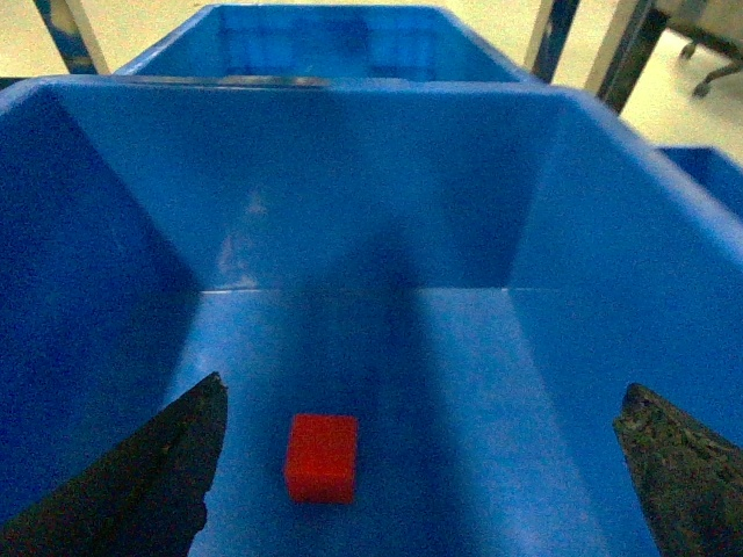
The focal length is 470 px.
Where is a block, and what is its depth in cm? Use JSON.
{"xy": [322, 456], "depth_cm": 24.8}
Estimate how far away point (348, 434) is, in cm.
25.8
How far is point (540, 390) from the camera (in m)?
0.331
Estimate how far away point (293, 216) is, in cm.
35.0
